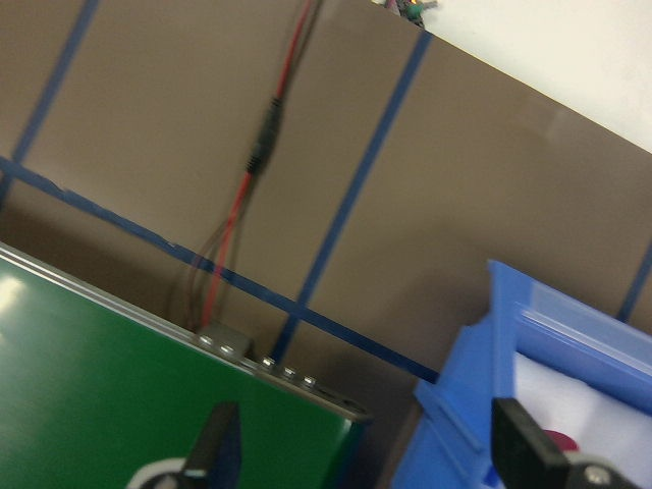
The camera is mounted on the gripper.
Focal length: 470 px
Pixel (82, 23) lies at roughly 356 mm from the camera.
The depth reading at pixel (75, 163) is 358 mm.
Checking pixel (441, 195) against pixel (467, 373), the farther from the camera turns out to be pixel (441, 195).
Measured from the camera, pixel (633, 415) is 351 mm away.
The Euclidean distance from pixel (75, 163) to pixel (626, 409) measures 451 mm.
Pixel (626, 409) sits 350 mm from the camera.
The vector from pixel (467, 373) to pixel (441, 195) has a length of 136 mm.
